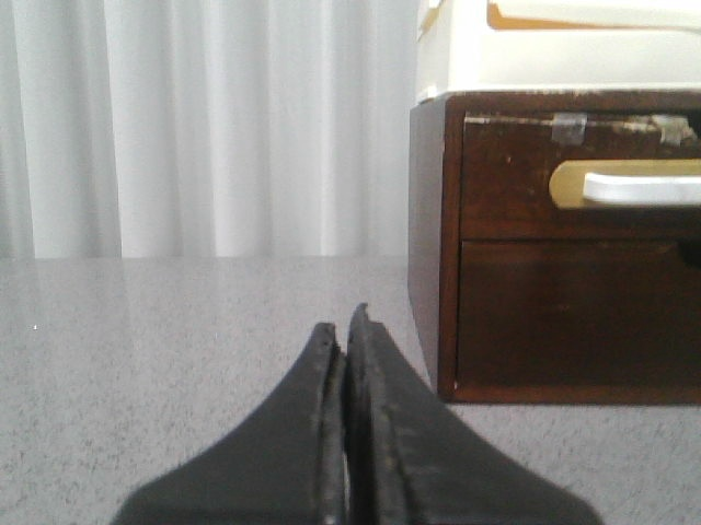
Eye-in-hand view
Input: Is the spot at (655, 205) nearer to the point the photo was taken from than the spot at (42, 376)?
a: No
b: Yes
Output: b
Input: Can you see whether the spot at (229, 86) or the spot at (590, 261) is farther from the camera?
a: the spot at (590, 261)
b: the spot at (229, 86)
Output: b
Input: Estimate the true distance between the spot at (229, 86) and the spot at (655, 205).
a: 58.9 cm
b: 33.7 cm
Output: a
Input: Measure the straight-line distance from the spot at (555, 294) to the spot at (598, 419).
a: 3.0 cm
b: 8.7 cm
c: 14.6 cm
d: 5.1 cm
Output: b
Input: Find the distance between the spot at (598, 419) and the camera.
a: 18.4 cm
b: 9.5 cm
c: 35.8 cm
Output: c
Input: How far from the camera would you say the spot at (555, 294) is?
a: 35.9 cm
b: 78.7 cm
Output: a
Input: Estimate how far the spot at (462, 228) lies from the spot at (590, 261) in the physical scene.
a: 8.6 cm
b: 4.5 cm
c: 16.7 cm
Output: a
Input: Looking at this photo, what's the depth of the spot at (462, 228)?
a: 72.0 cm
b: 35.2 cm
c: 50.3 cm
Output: b
